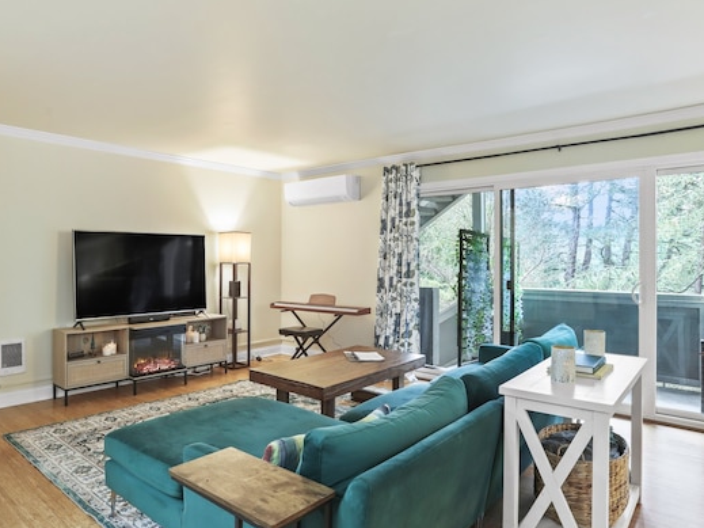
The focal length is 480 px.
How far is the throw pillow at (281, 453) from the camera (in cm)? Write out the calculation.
Edge pixels: (305, 433), (292, 471)
Physical size ≈ 14.0 cm
Apparent size = √((305 - 292)² + (471 - 433)²) = 40 px
Distance from the camera = focal length × physical size / apparent size = 480 × 14.0 / 40 = 168.0 cm
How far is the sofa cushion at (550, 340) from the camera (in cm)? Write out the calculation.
Edge pixels: (526, 341), (571, 326)
Physical size ≈ 29.0 cm
Apparent size = √((571 - 526)² + (341 - 326)²) = 47 px
Distance from the camera = focal length × physical size / apparent size = 480 × 29.0 / 47 = 296.2 cm
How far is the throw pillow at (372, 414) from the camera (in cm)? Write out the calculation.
Edge pixels: (358, 422), (389, 406)
Physical size ≈ 14.9 cm
Apparent size = √((389 - 358)² + (422 - 406)²) = 35 px
Distance from the camera = focal length × physical size / apparent size = 480 × 14.9 / 35 = 204.3 cm
